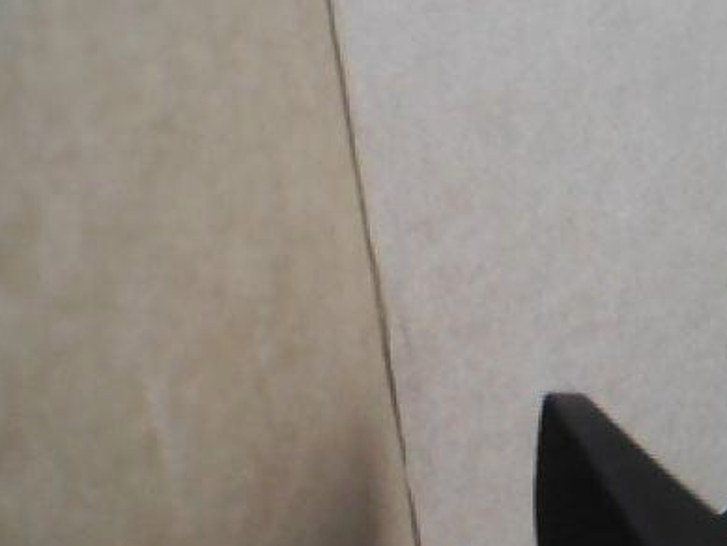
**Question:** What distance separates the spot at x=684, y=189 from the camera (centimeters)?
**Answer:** Roughly 18.7 cm.

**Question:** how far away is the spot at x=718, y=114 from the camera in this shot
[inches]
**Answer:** Its depth is about 7.4 in.

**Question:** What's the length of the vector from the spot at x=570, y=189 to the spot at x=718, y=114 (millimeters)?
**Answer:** About 45 mm, straight-line.

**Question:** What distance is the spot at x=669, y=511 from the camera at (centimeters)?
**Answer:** The spot at x=669, y=511 sits about 8.8 cm away.

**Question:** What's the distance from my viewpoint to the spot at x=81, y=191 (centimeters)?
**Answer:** Looks like 11.2 cm.

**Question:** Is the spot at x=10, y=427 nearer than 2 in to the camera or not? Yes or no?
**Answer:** No

